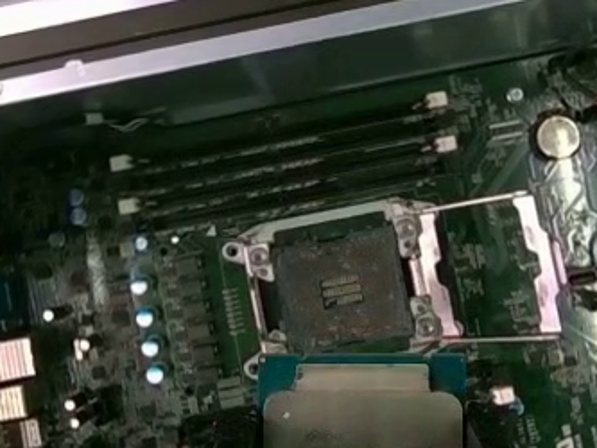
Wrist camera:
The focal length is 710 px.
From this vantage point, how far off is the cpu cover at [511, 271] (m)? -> 0.334
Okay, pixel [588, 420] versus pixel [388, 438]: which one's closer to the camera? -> pixel [388, 438]
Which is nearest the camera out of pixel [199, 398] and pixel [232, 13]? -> pixel [232, 13]
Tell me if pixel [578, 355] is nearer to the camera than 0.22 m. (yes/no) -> No
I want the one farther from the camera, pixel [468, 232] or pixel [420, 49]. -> pixel [468, 232]
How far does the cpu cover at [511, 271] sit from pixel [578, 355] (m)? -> 0.049
